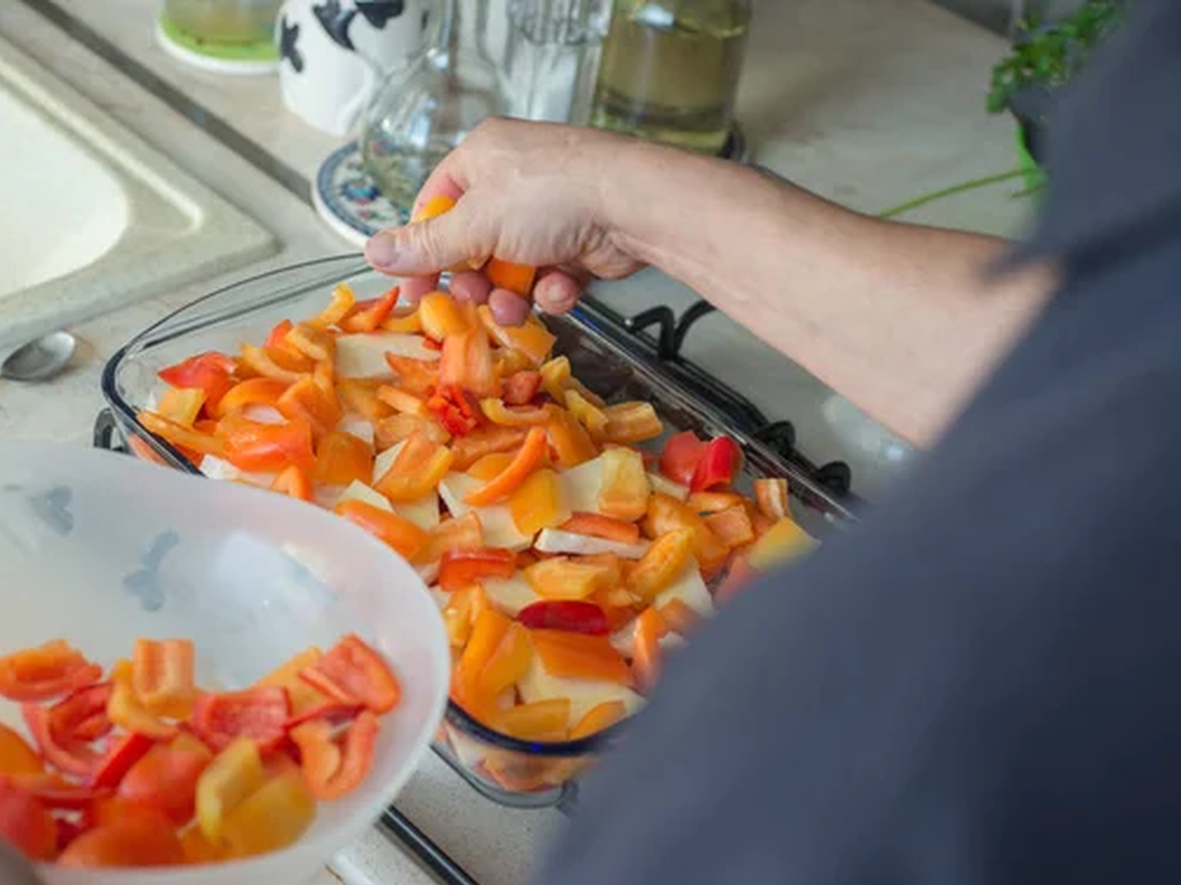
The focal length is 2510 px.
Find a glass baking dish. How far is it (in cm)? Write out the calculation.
Pixel: (588, 362)
Edge pixels: (179, 313), (827, 531)
Span in the image = √((827 - 179)² + (531 - 313)²) = 684 px
Physical span ≈ 32.6 cm
Distance = focal length × physical span / span in the image = 2510 × 32.6 / 684 = 119.6 cm
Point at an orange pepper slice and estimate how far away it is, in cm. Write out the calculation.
Pixel: (581, 656)
Edge pixels: (531, 642), (632, 677)
Span in the image = √((632 - 531)² + (677 - 642)²) = 107 px
Physical span ≈ 4.4 cm
Distance = focal length × physical span / span in the image = 2510 × 4.4 / 107 = 103.2 cm
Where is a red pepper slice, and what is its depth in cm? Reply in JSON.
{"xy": [41, 672], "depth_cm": 96.8}
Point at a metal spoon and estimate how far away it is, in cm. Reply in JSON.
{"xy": [12, 369], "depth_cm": 122.5}
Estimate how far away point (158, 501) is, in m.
1.014
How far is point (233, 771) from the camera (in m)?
0.916
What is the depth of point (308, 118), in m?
1.482
